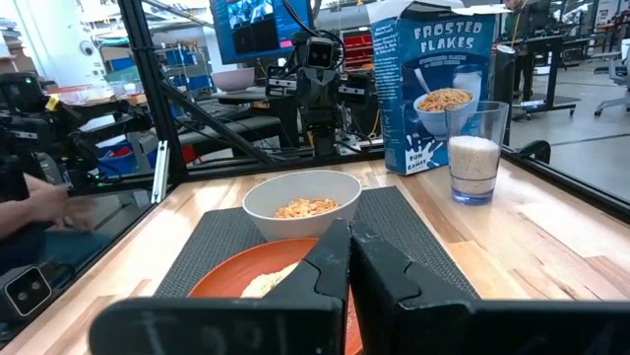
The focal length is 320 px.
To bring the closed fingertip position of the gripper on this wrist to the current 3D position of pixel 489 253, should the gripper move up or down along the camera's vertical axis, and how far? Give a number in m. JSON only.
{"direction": "down", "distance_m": 0.069}

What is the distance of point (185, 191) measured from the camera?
2.409 feet

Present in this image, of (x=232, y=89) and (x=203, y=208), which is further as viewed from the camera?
(x=232, y=89)

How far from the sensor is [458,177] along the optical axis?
0.492m

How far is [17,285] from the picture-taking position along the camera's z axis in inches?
14.09

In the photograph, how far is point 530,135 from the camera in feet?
11.580

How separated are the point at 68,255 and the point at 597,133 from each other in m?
4.351

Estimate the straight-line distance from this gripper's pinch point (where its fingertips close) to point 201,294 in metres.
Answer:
0.290

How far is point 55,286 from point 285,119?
0.865 metres

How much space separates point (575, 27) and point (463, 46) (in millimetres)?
5297

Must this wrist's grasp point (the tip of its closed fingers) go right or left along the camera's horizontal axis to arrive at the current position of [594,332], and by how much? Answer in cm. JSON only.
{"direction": "right", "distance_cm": 2.1}

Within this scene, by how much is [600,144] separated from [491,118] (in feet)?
11.609

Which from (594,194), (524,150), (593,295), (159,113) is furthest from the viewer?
(159,113)

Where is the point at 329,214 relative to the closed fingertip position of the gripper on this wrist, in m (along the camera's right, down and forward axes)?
(0.002, 0.025, 0.301)

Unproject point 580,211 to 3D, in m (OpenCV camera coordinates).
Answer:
(0.361, 0.043, 0.439)

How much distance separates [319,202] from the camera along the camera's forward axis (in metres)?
0.516

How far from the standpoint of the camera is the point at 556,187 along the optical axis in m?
0.513

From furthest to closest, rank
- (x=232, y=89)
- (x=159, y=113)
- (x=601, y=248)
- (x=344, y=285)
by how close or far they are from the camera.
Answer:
1. (x=232, y=89)
2. (x=159, y=113)
3. (x=601, y=248)
4. (x=344, y=285)

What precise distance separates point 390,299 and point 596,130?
14.685ft

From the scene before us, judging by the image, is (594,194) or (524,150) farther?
(524,150)

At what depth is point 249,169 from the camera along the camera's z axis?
0.785 m

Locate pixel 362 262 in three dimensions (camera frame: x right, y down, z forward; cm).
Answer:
(1.1, 2.1, 8.1)

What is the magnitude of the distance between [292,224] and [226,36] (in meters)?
1.361

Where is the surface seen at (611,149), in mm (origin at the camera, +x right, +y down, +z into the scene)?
(2643, -281, 2867)

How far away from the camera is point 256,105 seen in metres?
1.230

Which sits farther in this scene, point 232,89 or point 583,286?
point 232,89

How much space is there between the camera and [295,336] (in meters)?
0.035
